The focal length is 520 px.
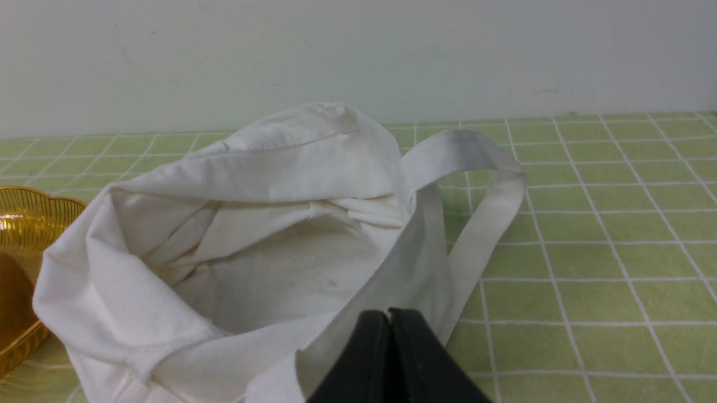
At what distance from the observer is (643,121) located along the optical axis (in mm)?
569

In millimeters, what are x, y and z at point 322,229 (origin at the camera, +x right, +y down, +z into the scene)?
(-28, 21, 408)

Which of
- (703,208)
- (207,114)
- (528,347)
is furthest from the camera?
(207,114)

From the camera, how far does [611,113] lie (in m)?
0.578

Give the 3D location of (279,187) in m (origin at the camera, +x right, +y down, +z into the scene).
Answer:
(-0.058, -0.010, 0.387)

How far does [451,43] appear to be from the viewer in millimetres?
535

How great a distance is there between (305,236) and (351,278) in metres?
0.055

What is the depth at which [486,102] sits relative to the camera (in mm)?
576

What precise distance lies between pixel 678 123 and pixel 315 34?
1.300 feet

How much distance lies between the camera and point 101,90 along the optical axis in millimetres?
584

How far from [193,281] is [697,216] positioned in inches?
15.83

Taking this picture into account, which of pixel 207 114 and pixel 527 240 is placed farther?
pixel 207 114

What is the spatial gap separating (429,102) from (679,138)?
258mm

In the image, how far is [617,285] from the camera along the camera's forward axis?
361 mm

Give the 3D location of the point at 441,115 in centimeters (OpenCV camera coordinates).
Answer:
(9.3, -9.6, 58.9)

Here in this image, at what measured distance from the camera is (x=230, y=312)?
35.1 cm

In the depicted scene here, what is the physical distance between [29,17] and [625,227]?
0.593 meters

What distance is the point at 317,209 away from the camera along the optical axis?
1.318 ft

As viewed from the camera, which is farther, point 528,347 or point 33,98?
point 33,98

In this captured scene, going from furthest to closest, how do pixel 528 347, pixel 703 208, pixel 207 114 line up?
pixel 207 114, pixel 703 208, pixel 528 347

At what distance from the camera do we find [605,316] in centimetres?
34.3

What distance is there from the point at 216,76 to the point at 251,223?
24.5 cm
